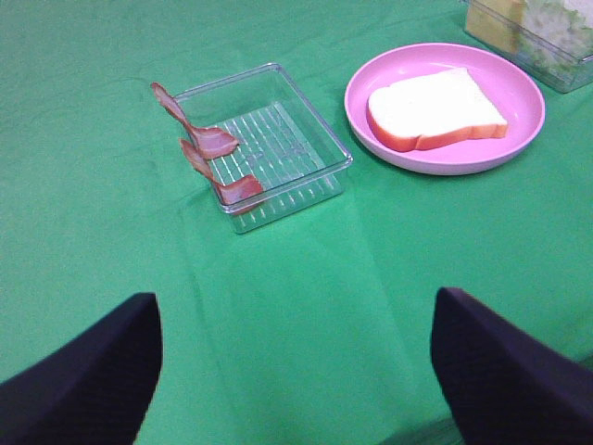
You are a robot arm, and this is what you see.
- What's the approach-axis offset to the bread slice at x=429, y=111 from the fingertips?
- ~39.7 cm
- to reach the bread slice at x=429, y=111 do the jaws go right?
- yes
